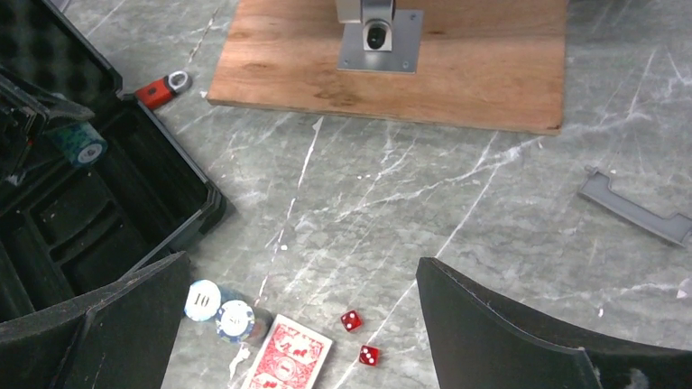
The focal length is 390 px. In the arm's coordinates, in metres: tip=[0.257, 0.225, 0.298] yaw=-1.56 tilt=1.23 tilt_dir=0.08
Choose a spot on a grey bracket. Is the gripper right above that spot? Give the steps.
Grey bracket: pixel (671, 227)
Where the gripper would land: (369, 325)
Error right in the image ≈ 0.305 m
Error up in the image ≈ 0.087 m
Image right, in the arm's axes = (cos(yaw), sin(yaw)) = (cos(-1.56), sin(-1.56)) = (0.011, -1.000)
Image up, in the arm's axes = (-sin(yaw), cos(yaw)) = (1.000, 0.011)
Move = error right × image right + error up × image up = 0.305 × (0.011, -1.000) + 0.087 × (1.000, 0.011) = (0.090, -0.304) m
Goal = tip + move = (0.257, 0.225) + (0.090, -0.304) = (0.347, -0.079) m
Distance to move = √(0.090² + (-0.304)²) = 0.317 m
Lined up (within 0.02 m)? 0.317 ≥ 0.02, so no
